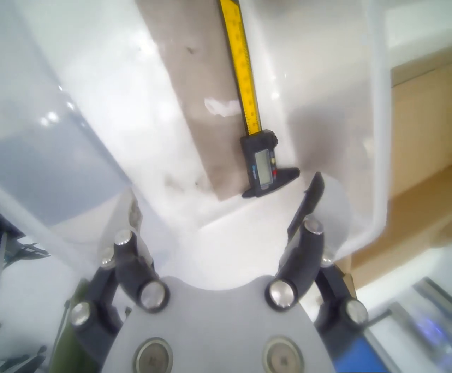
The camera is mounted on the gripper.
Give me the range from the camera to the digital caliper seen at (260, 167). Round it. 7 in
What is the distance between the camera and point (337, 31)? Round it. 6 in
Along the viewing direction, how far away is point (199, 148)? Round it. 7 in
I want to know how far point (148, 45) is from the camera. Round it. 5 in
